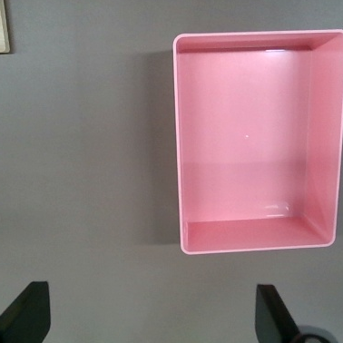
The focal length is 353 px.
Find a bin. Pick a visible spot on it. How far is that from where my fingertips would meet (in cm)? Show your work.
Where the fingertips would meet: at (156, 290), depth ≈ 16.4 cm
Bin: at (250, 144), depth ≈ 60.2 cm
Forward = object depth - fingertip depth = 60.2 - 16.4 = 43.8 cm
Right of the fingertips ≈ 13.2 cm
Down from the fingertips ≈ -9.1 cm
Total distance = sqrt(forward^2 + right^2 + down^2) = sqrt(43.8^2 + 13.2^2 + (-9.1)^2) = 46.6 cm
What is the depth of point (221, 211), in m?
0.63
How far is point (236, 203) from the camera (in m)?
0.63
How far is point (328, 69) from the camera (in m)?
0.53
